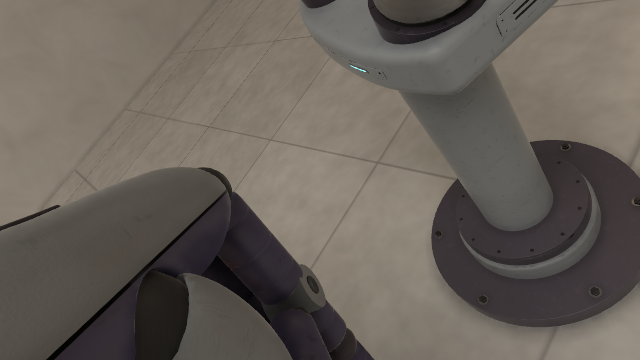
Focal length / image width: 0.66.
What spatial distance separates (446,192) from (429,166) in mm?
190

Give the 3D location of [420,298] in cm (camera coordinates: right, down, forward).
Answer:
(29.2, 34.4, 124.3)

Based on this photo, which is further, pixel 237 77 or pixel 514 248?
pixel 237 77

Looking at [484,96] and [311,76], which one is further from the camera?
[311,76]

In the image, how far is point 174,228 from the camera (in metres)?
0.093

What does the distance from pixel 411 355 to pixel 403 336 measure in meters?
0.059

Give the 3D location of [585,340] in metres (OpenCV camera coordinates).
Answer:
(0.588, 0.355, 0.947)

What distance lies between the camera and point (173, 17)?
15.272ft

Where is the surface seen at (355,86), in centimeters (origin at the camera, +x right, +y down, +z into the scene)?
(17.5, -46.1, 210.7)

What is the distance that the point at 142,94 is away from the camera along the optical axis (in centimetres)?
447.4

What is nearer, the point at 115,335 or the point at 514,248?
the point at 115,335

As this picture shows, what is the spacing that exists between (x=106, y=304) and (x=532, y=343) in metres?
1.139

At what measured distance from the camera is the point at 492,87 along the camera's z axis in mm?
769

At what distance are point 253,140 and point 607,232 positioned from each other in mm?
1795

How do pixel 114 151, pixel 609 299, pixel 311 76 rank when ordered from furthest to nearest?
pixel 114 151 > pixel 311 76 > pixel 609 299

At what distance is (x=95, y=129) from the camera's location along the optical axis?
438.7 centimetres

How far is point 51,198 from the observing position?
4.252 m

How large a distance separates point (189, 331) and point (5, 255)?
0.031 m

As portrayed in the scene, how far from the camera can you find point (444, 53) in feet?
1.639

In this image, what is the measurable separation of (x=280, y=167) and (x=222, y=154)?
23.95 inches

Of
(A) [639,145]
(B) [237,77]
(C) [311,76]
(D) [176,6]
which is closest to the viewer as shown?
(A) [639,145]

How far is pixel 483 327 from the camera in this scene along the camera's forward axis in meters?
1.092

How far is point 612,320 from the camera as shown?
93.8cm
